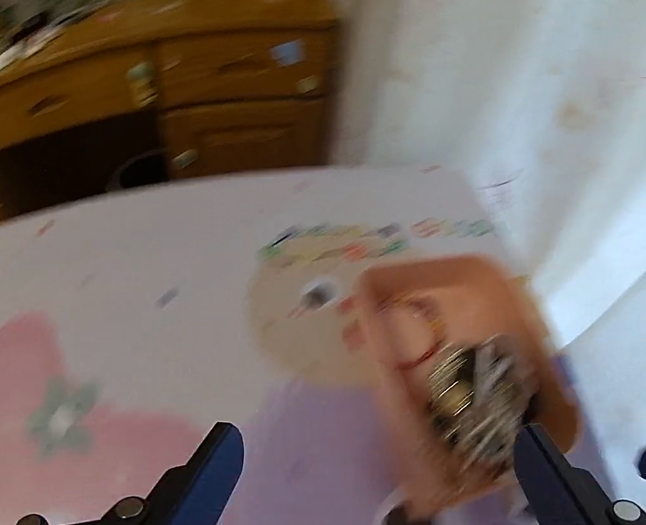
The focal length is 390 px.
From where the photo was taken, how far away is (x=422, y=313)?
1.030ft

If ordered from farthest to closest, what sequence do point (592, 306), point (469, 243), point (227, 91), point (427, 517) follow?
point (227, 91)
point (469, 243)
point (592, 306)
point (427, 517)

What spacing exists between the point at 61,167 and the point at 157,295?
0.767m

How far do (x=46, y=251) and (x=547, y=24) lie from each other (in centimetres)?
55.6

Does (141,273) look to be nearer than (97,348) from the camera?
No

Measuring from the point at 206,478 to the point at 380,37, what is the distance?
1.789ft

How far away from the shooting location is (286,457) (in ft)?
0.784

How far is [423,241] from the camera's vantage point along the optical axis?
0.372 meters

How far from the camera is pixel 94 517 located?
196 mm

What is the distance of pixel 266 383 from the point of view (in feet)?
0.891

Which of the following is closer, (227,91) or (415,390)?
(415,390)

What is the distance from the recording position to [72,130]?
691mm

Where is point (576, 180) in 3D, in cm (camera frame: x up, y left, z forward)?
(7.7, -20.5, 27.3)

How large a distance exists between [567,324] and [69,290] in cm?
46.4

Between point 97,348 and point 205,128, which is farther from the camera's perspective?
point 205,128

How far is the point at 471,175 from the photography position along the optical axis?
45.3 centimetres

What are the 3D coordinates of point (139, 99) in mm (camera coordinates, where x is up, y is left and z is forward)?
(334, 369, 674)

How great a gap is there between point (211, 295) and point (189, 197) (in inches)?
5.03

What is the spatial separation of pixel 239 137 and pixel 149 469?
27.84 inches

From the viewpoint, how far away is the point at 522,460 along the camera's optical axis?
0.089 meters

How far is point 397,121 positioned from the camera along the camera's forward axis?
1.486ft

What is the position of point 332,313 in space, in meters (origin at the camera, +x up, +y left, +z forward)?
(-0.041, -0.008, 0.314)

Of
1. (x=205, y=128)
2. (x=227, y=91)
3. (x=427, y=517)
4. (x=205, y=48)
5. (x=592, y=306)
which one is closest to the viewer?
(x=427, y=517)
